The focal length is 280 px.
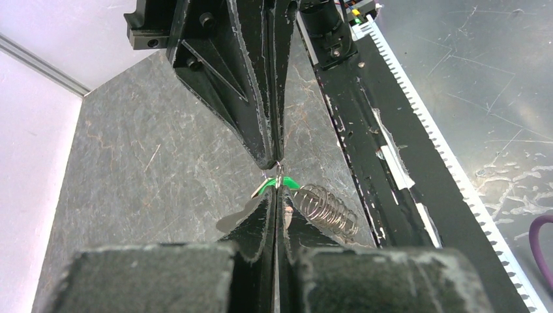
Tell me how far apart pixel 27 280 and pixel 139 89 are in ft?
1.66

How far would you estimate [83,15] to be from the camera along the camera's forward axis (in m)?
0.73

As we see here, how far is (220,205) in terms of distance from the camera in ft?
1.59

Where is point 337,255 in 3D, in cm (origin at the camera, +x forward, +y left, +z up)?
(3.4, -0.7, -1.2)

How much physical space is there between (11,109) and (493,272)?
3.396 ft

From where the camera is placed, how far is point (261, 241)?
8.1cm

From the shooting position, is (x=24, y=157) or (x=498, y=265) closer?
(x=498, y=265)

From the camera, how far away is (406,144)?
1.283 feet

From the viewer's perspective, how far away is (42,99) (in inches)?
31.41

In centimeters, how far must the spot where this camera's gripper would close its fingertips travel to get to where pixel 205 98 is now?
6.8

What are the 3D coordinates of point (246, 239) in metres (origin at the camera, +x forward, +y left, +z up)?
(0.083, 0.010, -0.024)

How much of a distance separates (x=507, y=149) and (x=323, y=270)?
1.335ft

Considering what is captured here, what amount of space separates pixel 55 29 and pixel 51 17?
3.1cm

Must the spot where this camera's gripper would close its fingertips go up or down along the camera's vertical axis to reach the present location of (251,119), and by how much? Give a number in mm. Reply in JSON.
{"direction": "up", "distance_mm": 39}

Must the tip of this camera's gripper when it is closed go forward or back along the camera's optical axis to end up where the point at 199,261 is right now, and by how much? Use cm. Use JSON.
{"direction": "back", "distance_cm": 11.6}

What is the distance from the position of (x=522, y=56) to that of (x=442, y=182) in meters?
0.21

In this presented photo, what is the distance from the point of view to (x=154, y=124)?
663 mm

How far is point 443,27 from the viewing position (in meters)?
0.45

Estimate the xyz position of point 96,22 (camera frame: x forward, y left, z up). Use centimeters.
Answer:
(75.2, 49.8, 36.4)

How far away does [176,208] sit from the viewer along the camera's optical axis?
1.717 feet

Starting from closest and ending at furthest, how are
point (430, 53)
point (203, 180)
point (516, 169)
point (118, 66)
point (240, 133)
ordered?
1. point (240, 133)
2. point (516, 169)
3. point (430, 53)
4. point (203, 180)
5. point (118, 66)

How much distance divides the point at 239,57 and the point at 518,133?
370 millimetres

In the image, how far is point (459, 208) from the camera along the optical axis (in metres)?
0.33

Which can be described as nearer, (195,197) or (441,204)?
(441,204)

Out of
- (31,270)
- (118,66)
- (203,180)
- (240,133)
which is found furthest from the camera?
(118,66)

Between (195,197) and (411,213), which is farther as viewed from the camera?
(195,197)

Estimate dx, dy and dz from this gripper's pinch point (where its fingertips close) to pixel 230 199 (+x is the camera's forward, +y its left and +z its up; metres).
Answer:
(0.332, 0.084, -0.054)
